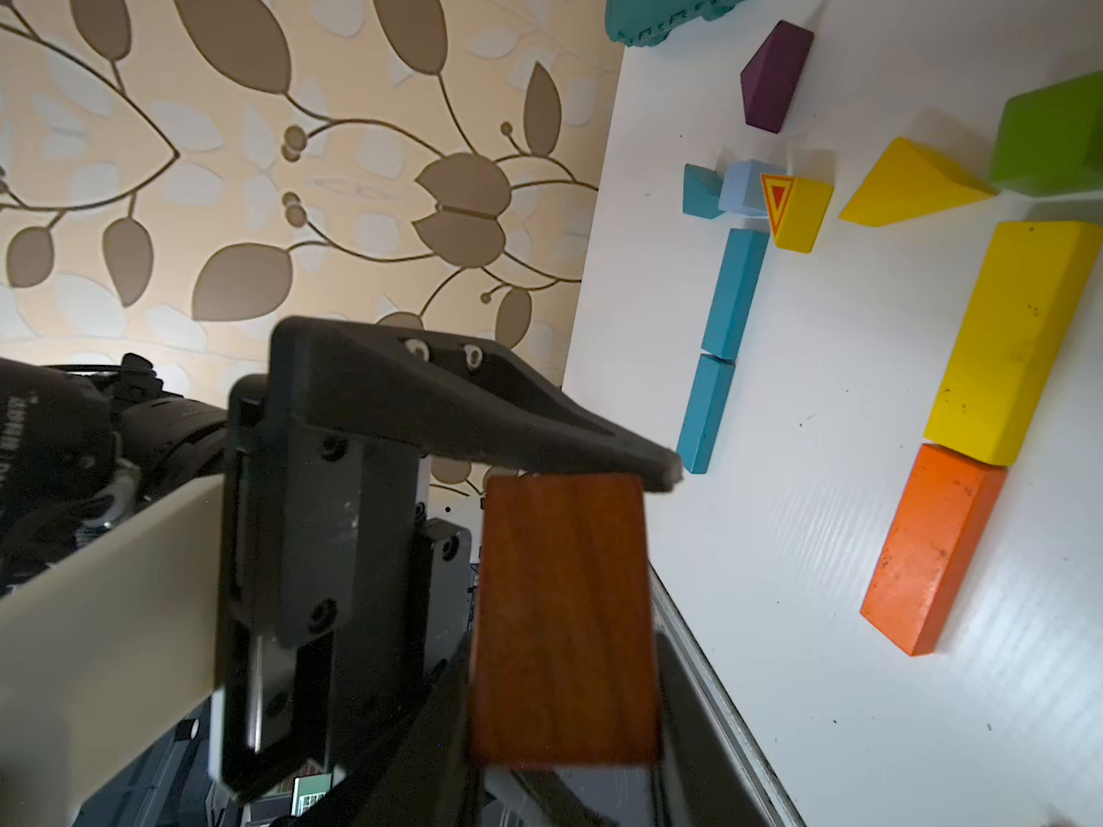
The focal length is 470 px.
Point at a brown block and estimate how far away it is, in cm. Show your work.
Position in the image: (573, 695)
Edges: (475, 622), (651, 619)
Size in the image = √((651 − 475)² + (622 − 619)²) = 176 px
True size ≈ 2.9 cm
Depth = focal length × true size / size in the image = 470 × 2.9 / 176 = 7.7 cm
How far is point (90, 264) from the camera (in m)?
0.606
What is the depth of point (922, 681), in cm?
22.4
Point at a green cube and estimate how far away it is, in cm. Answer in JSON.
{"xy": [1072, 128], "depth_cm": 16.5}
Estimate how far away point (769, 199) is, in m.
0.300
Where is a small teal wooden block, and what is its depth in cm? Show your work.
Position in the image: (714, 375)
Edges: (689, 471), (718, 359)
Size in the image = √((718 − 689)² + (471 − 359)²) = 116 px
True size ≈ 8.6 cm
Depth = focal length × true size / size in the image = 470 × 8.6 / 116 = 34.8 cm
